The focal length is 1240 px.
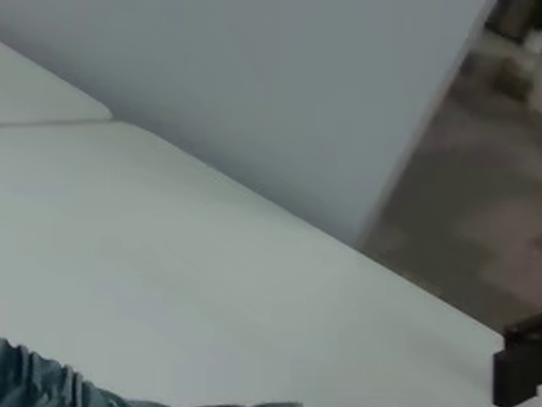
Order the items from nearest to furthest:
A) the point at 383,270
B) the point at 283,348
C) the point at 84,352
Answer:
1. the point at 84,352
2. the point at 283,348
3. the point at 383,270

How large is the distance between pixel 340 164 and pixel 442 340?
184 mm

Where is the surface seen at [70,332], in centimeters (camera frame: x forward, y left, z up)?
(54.8, 8.9, -5.8)

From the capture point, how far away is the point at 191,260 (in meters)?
0.71

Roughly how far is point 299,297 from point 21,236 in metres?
0.19

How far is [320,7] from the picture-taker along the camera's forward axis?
0.92 meters

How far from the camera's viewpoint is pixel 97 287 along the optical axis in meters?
0.61

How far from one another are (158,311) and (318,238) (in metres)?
0.27

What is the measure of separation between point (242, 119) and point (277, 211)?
9.5 centimetres

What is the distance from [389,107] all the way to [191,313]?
1.061 feet

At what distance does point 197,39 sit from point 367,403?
1.316ft

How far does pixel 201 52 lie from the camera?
949mm

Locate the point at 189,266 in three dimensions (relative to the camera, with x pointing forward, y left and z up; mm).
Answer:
(699, 46, -36)

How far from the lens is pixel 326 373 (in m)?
0.65

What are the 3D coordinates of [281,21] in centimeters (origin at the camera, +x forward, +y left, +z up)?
(92.6, -0.7, 13.4)

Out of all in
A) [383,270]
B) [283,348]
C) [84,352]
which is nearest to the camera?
[84,352]

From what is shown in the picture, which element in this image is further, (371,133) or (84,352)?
(371,133)

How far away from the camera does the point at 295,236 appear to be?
851 mm

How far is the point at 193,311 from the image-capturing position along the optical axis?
636 millimetres

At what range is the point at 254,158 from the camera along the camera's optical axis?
942 mm

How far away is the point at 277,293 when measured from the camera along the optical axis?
2.372 feet
